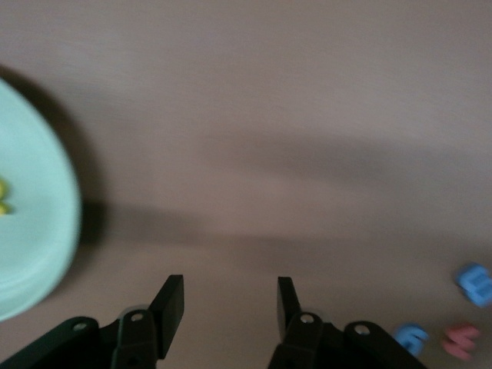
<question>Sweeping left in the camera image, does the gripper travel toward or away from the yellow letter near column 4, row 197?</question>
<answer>toward</answer>
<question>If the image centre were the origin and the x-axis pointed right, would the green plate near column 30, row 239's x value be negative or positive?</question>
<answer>negative</answer>
